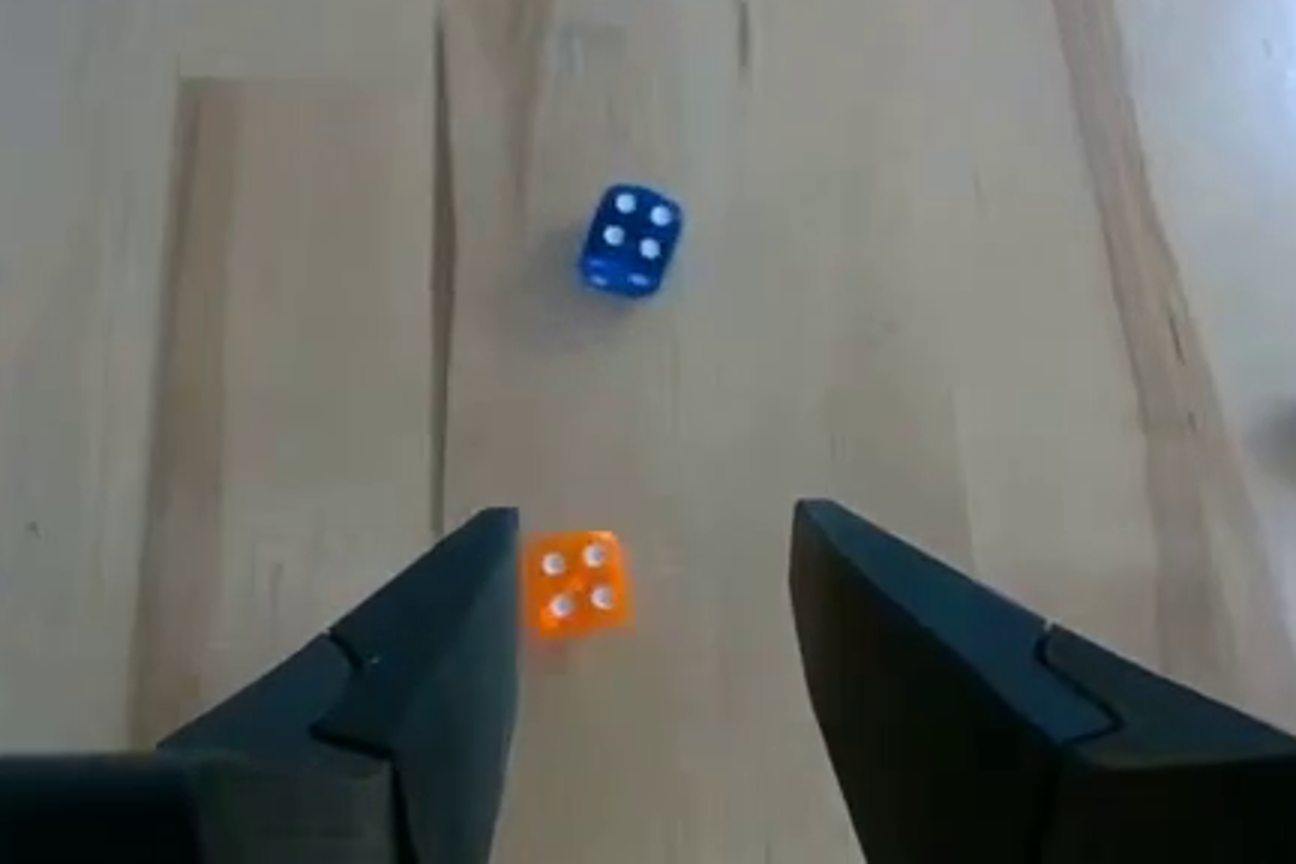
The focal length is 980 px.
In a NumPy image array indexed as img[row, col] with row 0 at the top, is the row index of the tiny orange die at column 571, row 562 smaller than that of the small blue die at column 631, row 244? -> no
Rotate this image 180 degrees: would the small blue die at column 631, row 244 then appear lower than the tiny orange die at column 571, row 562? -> yes
